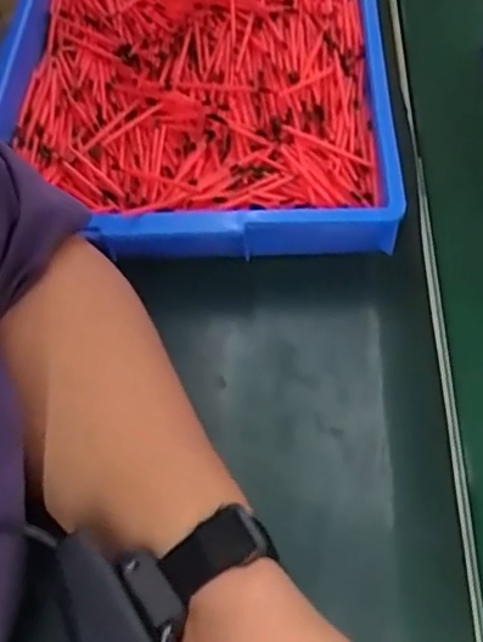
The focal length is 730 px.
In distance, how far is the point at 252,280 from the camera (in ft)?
1.680

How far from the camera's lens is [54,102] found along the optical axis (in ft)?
1.846

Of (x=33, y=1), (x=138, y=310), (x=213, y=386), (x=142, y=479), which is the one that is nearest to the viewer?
(x=142, y=479)

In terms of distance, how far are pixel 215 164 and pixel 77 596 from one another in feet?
0.991

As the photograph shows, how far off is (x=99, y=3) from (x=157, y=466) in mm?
433

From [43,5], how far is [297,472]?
17.21 inches

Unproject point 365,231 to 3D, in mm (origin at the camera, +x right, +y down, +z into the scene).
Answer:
(76, -55, 446)

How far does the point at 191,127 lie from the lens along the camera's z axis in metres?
0.520

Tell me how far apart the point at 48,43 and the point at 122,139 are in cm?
12.4

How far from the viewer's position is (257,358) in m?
0.465

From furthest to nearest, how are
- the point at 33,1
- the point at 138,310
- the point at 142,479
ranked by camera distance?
1. the point at 33,1
2. the point at 138,310
3. the point at 142,479

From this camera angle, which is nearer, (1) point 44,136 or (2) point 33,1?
(1) point 44,136

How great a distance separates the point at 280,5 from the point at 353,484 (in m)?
0.378

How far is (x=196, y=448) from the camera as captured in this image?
0.347m

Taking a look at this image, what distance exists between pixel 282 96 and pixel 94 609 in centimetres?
37.3

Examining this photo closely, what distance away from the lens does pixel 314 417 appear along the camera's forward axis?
43.6cm

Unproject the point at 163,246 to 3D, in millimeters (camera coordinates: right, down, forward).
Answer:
(-49, -47, 462)

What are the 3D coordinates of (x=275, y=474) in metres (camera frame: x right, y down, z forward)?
(0.020, 0.091, 0.428)

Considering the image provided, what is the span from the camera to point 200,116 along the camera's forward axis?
519 mm

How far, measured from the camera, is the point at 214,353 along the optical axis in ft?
1.545

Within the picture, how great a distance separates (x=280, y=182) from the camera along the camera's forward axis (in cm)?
48.4

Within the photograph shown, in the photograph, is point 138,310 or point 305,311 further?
point 305,311
